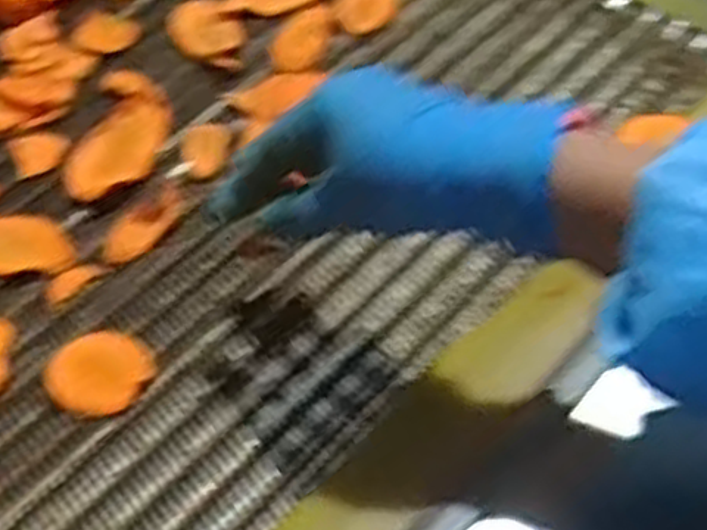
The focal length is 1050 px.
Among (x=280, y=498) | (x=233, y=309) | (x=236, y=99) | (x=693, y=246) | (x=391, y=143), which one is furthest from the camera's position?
(x=236, y=99)

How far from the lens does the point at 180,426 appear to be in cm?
52.0

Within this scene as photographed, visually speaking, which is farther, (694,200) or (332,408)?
(332,408)

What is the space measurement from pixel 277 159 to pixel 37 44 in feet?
0.981

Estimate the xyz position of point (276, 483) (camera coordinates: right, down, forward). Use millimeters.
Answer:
(-37, 105, 503)

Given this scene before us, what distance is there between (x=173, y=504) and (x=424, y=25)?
1.189 ft

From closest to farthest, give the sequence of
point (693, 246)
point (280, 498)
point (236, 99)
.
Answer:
point (693, 246) < point (280, 498) < point (236, 99)

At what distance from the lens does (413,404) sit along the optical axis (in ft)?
1.667

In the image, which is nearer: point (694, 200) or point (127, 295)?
point (694, 200)

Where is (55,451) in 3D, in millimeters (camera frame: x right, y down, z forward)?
(-147, 92, 510)

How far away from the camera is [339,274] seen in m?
0.567

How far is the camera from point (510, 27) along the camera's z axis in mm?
696

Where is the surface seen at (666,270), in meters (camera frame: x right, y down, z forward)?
(0.098, 0.002, 0.339)

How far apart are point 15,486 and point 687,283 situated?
0.328 meters

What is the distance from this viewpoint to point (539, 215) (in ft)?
1.254

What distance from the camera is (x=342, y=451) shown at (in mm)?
507

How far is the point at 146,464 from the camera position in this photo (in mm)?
507

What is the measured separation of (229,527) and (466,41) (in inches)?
14.06

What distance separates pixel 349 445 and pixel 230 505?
6.4cm

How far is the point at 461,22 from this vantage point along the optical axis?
692mm

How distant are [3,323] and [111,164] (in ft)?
0.374

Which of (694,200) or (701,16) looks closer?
(694,200)

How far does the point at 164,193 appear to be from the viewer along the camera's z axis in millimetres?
600
